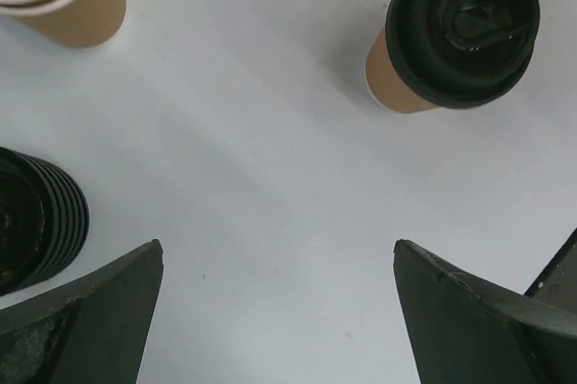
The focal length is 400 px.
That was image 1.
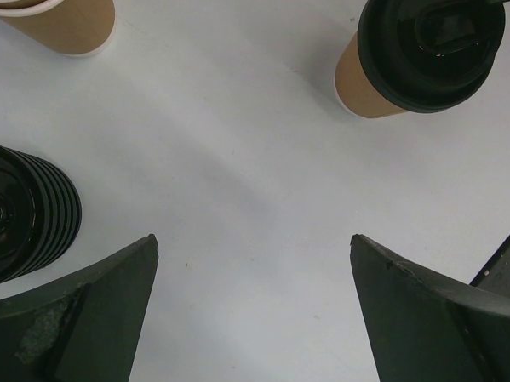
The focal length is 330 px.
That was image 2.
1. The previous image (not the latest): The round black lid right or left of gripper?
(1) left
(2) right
2
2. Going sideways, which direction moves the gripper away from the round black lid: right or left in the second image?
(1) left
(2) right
2
